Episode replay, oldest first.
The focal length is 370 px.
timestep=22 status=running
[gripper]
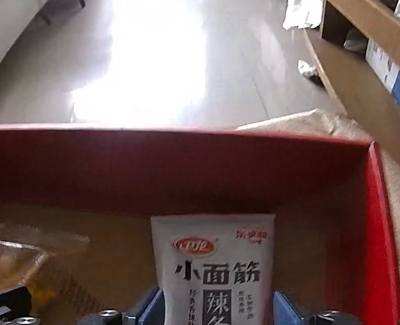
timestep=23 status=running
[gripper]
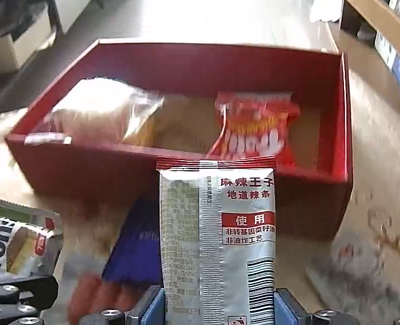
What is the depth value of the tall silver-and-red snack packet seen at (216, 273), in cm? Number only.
13.2
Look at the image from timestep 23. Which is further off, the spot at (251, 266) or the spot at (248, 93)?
spot at (248, 93)
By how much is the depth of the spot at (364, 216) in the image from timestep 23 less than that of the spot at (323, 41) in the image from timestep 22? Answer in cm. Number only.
47.8
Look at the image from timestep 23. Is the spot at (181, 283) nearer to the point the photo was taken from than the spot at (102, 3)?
Yes
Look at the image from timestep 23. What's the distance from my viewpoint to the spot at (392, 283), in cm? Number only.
22.3
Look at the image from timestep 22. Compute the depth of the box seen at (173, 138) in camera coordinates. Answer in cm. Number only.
20.0
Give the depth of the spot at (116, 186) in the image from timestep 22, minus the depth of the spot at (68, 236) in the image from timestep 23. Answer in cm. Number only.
-6.8
